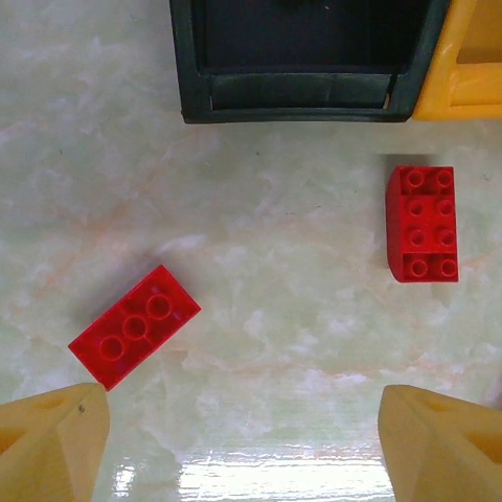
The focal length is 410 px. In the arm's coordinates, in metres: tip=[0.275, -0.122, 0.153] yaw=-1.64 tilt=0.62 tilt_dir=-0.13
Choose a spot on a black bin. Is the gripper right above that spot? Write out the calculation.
Black bin: pixel (288, 49)
Where the gripper would land: (233, 329)
Error right in the image ≈ 0.031 m
Error up in the image ≈ 0.165 m
Image right, in the arm's axes = (cos(yaw), sin(yaw)) = (cos(-1.64), sin(-1.64)) = (-0.069, -0.998)
Image up, in the arm's axes = (-sin(yaw), cos(yaw)) = (0.998, -0.069)
Move = error right · image right + error up · image up = 0.031 · (-0.069, -0.998) + 0.165 · (0.998, -0.069) = (0.163, -0.042) m
Target = tip + move = (0.275, -0.122) + (0.163, -0.042) = (0.438, -0.164) m
Distance to move = √(0.163² + (-0.042)²) = 0.168 m
Lined up (within 0.02 m)? 0.168 ≥ 0.02, so no
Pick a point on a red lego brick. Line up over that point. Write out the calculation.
Red lego brick: pixel (158, 307)
Where the gripper would land: (233, 329)
Error right in the image ≈ -0.040 m
Error up in the image ≈ 0.012 m
Image right, in the arm's axes = (cos(yaw), sin(yaw)) = (cos(-1.64), sin(-1.64)) = (-0.069, -0.998)
Image up, in the arm's axes = (-sin(yaw), cos(yaw)) = (0.998, -0.069)
Move = error right · image right + error up · image up = -0.040 · (-0.069, -0.998) + 0.012 · (0.998, -0.069) = (0.015, 0.039) m
Target = tip + move = (0.275, -0.122) + (0.015, 0.039) = (0.290, -0.083) m
Distance to move = √(0.015² + 0.039²) = 0.042 m
Lined up before moving (within 0.02 m)? 0.042 ≥ 0.02, so no
